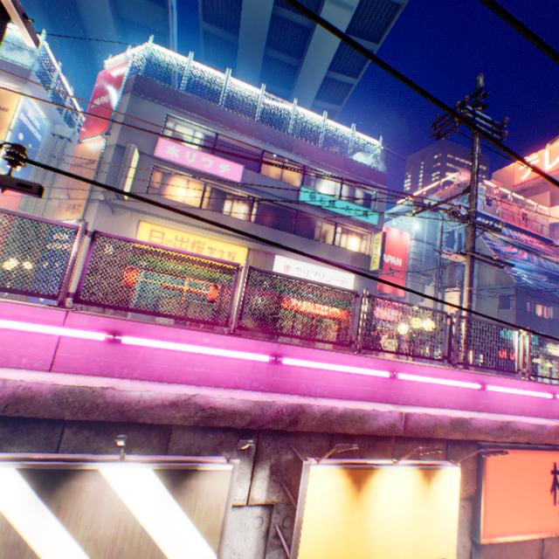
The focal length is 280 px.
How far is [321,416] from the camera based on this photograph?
13.8ft

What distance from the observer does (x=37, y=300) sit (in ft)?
44.0

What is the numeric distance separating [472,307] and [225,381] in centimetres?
2551

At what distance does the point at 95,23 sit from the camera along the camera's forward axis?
2422 centimetres

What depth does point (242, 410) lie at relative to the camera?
3824 millimetres

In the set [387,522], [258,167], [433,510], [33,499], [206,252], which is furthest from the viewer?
[258,167]

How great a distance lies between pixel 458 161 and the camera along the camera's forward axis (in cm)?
7162

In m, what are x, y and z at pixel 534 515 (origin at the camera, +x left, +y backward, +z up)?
(-5.03, -5.50, -4.65)

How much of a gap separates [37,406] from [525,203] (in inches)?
2153

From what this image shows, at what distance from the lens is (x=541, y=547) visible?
5680 millimetres

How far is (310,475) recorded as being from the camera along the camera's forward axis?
140 inches

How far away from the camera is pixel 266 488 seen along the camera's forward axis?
13.1 feet

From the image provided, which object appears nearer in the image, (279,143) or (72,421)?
(72,421)

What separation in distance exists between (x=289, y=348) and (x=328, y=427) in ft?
4.27

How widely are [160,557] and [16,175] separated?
20.7 m

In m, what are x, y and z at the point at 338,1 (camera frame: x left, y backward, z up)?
(-3.93, -18.64, 18.55)

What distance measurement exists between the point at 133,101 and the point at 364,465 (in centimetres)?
1802

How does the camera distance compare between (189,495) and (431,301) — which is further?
(431,301)

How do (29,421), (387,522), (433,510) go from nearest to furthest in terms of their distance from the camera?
(29,421)
(387,522)
(433,510)

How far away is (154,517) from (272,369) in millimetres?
2267

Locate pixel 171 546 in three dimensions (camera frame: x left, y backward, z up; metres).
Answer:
(1.15, -2.98, -2.85)

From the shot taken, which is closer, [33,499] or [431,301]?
[33,499]

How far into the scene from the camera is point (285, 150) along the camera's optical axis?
17.0 m
